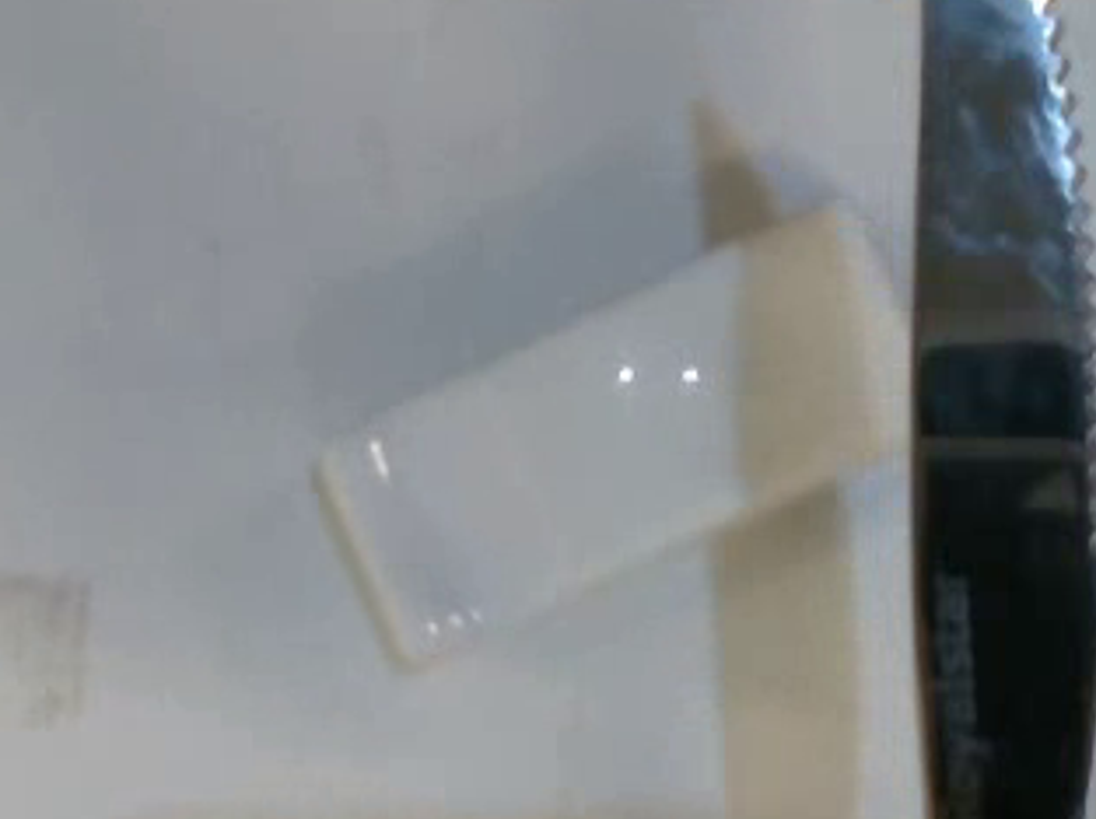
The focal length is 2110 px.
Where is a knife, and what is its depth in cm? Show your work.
Pixel: (1013, 582)
Opposite edges: (915, 336), (1094, 336)
Span in the image = 1094 - 915 = 179 px
True span ≈ 1.4 cm
Depth = focal length · true span / span in the image = 2110 · 1.4 / 179 = 16.5 cm
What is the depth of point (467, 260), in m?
0.274
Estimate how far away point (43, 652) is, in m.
0.281
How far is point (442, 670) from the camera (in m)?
0.273
